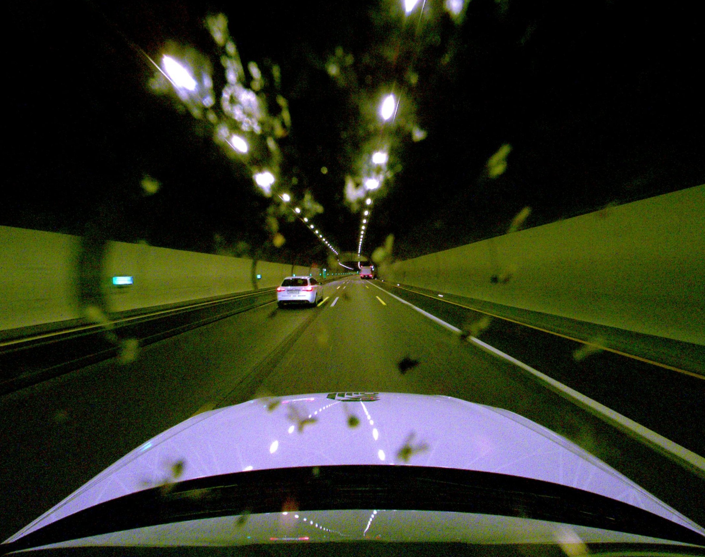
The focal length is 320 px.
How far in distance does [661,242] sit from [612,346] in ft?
8.94

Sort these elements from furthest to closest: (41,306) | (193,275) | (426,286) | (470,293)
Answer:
(426,286) > (193,275) > (470,293) > (41,306)

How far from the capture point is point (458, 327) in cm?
880

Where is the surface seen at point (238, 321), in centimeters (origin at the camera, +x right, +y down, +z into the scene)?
(-378, 139, 1049)

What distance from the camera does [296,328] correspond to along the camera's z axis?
8.86 meters

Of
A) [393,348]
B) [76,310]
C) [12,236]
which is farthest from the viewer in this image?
[76,310]

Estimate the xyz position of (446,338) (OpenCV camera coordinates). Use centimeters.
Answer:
(214, 135, 731)

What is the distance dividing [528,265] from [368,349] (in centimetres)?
891

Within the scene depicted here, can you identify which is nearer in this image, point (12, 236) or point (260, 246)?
point (12, 236)

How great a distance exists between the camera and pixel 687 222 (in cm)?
640

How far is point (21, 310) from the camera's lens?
31.1ft

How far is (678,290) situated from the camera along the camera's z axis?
659 centimetres

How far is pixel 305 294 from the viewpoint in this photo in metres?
13.3

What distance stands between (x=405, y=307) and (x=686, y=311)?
28.4 ft

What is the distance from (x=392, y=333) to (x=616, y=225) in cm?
622

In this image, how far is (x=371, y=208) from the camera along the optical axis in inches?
1125

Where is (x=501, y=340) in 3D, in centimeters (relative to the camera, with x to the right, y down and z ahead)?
(329, 134, 708)

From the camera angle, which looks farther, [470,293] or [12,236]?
[470,293]

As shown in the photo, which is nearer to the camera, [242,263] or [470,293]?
[470,293]

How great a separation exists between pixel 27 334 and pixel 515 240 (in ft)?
52.6

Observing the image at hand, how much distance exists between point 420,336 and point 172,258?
15519 mm

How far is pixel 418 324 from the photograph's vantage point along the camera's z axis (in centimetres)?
940

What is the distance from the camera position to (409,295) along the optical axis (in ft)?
71.3
